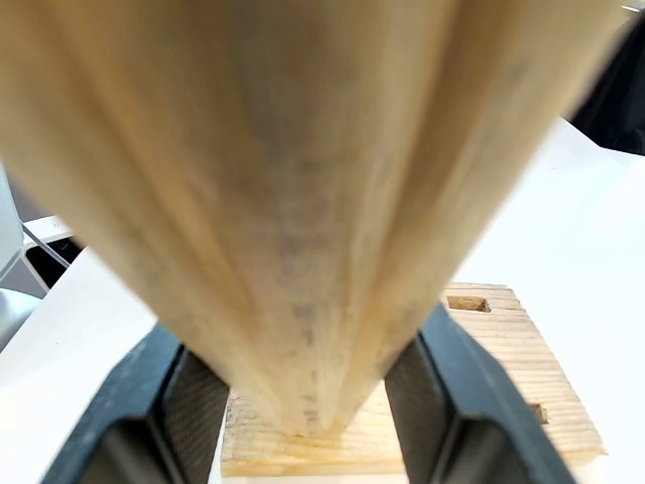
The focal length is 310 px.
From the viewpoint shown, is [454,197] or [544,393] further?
[544,393]

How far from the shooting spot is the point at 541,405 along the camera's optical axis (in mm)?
143

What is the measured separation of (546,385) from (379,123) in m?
0.170

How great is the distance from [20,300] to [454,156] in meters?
0.309

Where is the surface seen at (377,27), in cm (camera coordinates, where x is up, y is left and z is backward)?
(3.2, -0.9, -4.2)

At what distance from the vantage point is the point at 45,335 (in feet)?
0.698

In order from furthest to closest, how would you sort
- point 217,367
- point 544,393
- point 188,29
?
point 544,393
point 217,367
point 188,29

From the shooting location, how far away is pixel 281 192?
0.161ft

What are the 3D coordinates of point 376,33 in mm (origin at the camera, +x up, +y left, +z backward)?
(31, -9, -42)

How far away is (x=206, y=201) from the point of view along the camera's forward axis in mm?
50

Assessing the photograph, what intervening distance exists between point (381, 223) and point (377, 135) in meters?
0.014

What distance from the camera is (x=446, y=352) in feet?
0.201

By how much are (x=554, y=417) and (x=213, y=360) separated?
158 mm

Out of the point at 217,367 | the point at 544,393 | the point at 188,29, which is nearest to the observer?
the point at 188,29

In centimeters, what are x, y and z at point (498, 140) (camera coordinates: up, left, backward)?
(1.9, -2.9, -4.8)

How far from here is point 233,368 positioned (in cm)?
7.0

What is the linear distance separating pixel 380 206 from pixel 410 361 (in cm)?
3.5

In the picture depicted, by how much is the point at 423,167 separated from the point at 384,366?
46 millimetres

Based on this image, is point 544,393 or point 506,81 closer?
point 506,81

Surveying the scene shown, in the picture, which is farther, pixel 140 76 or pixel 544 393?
pixel 544 393

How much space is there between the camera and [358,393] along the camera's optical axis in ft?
0.263

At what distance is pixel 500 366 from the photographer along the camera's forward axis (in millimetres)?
60

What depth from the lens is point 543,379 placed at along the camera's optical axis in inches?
6.04
